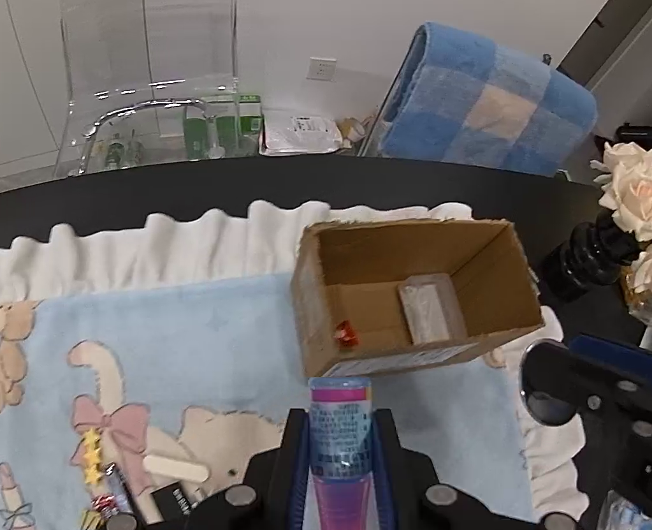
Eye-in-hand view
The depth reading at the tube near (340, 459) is 94mm.
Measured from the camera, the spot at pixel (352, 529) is 97mm away.
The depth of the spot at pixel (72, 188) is 392mm.
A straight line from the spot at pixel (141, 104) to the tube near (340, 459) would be 963mm long.
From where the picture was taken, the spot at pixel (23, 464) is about 244mm away.
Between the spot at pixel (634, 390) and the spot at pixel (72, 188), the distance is 522mm.
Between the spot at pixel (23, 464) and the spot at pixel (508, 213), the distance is 644mm.
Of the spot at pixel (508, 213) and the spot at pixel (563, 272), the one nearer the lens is the spot at pixel (563, 272).
